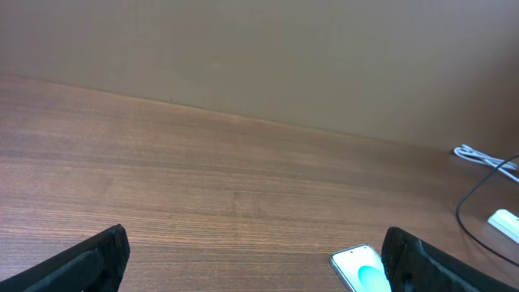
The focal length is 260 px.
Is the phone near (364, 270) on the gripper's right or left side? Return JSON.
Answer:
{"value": "right"}
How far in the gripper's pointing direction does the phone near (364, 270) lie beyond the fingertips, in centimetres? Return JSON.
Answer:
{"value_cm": 14.8}
